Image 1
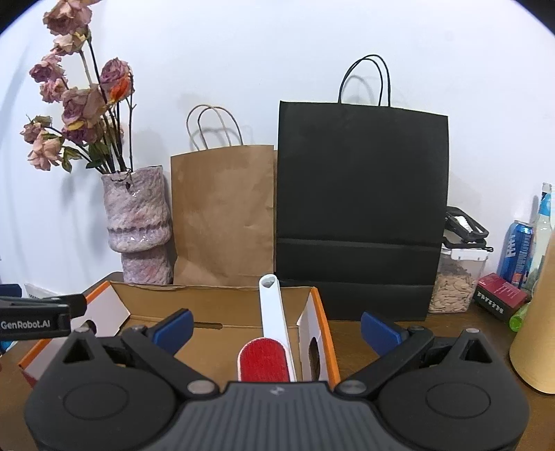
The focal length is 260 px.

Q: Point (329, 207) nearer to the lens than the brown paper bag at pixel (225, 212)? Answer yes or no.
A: Yes.
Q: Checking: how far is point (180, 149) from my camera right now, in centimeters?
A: Approximately 46.3 centimeters.
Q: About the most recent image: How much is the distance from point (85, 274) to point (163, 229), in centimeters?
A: Roughly 43.2 centimeters.
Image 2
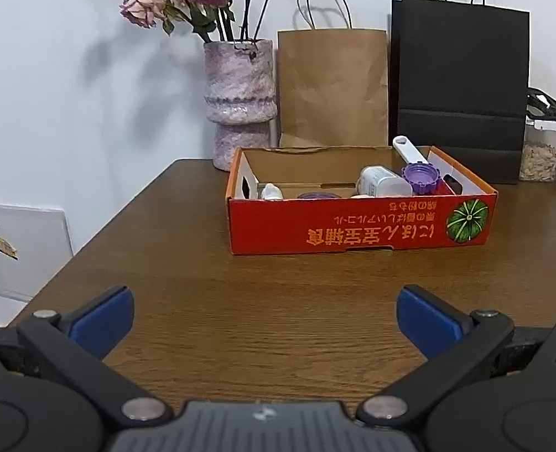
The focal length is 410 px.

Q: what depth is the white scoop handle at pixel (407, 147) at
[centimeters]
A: Around 62.8 centimeters.
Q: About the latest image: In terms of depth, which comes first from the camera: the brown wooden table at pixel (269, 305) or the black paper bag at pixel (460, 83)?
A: The brown wooden table is closer.
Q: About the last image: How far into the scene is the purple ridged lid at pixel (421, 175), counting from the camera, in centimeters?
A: 52.9 centimeters or so.
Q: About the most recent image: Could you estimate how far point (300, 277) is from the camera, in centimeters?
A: It's 43.7 centimeters away.
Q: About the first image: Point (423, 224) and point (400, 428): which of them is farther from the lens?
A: Point (423, 224) is farther.
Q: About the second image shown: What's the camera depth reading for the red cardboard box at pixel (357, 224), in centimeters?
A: The red cardboard box at pixel (357, 224) sits about 46.5 centimeters away.
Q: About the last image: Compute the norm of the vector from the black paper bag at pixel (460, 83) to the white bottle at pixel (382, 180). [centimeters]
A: Estimated: 29.2 centimeters.
